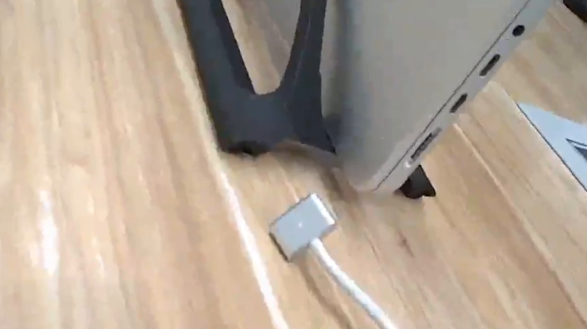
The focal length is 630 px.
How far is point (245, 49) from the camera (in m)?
0.281
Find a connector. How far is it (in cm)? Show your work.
Location: (310, 216)
Opposite edges: (277, 245), (327, 206)
Size in pixels = √((327 - 277)² + (245 - 206)²) = 63 px
Actual size ≈ 2.0 cm
Depth = focal length × actual size / size in pixels = 630 × 2.0 / 63 = 20.0 cm
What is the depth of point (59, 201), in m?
0.168
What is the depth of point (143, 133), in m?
0.204
